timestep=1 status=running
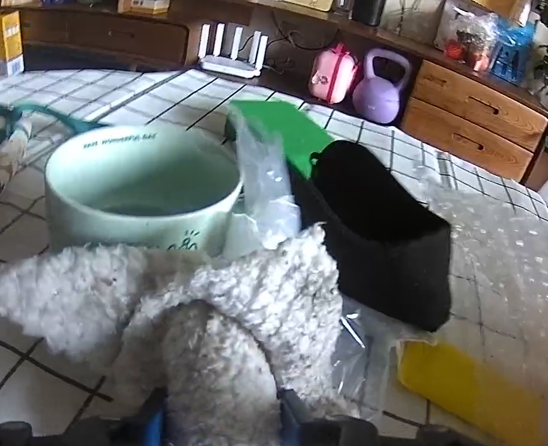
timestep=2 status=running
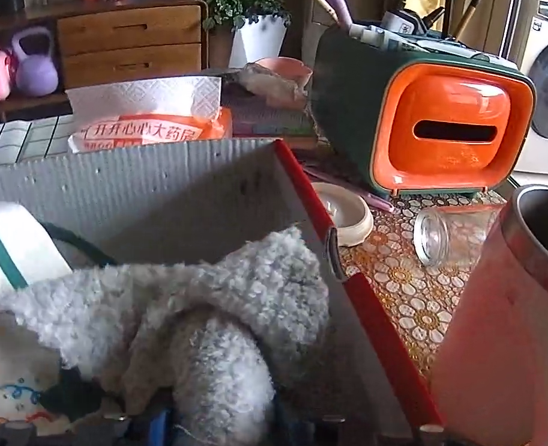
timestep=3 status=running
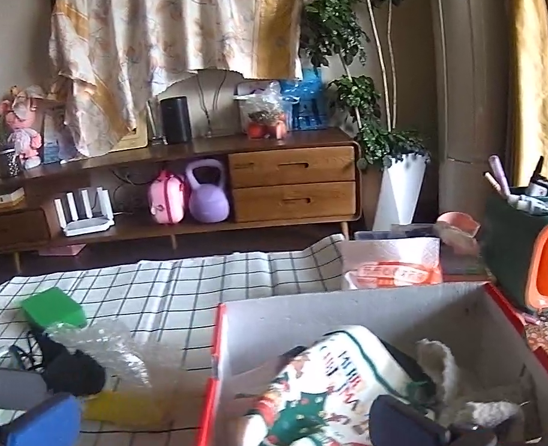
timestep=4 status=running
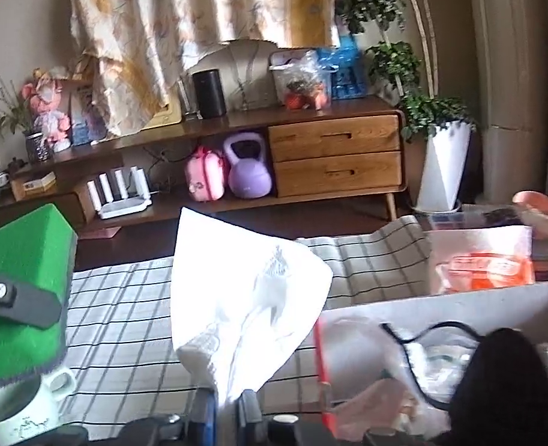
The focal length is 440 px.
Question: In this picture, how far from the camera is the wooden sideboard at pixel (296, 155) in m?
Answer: about 1.727m

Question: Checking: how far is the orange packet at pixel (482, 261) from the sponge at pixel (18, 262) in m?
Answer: about 0.436m

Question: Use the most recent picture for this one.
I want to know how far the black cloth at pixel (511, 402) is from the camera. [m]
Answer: about 0.217m

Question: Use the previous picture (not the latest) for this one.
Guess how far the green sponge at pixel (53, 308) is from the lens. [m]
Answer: about 0.582m

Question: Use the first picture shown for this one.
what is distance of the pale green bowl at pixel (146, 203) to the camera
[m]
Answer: about 0.240m

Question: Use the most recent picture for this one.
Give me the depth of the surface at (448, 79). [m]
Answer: about 1.743m

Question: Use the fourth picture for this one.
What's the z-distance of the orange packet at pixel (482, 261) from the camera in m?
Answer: about 0.451m

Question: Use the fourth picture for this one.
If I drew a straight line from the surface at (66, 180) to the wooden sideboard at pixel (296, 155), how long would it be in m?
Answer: about 1.041m

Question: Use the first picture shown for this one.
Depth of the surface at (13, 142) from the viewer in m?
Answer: about 0.296m

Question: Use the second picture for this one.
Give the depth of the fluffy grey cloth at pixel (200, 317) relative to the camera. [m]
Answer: about 0.133m

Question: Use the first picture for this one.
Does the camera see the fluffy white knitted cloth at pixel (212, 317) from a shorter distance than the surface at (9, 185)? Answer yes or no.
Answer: yes

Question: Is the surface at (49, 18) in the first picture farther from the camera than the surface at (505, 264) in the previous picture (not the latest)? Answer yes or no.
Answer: yes

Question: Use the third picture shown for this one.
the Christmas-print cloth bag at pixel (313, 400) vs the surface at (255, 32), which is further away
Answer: the surface at (255, 32)

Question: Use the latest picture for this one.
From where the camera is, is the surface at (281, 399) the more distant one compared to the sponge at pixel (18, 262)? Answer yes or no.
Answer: yes

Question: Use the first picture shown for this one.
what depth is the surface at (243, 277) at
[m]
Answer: about 0.131m

